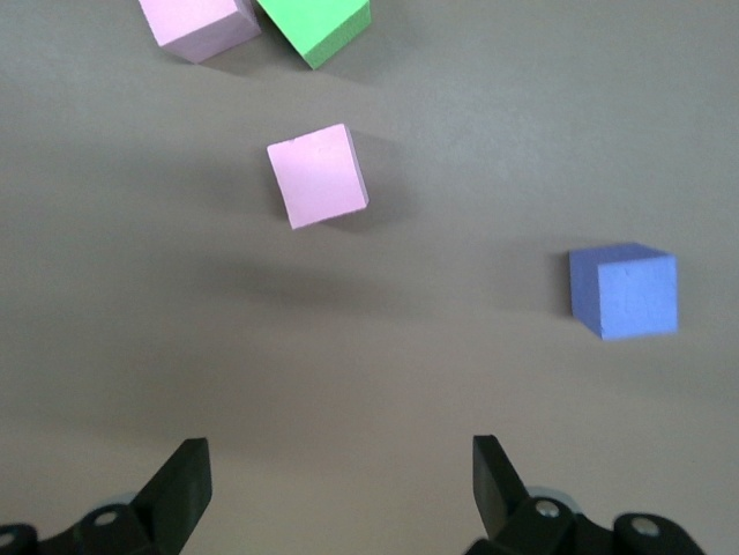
the on-screen vertical direction for getting the pink block at column 316, row 167 to the green block at column 319, row 28 is up
To come in line with the gripper, the green block at column 319, row 28 has to travel across the image to the right.
For the pink block at column 316, row 167 to line up with the gripper, a person would need to move it in this view to the right.
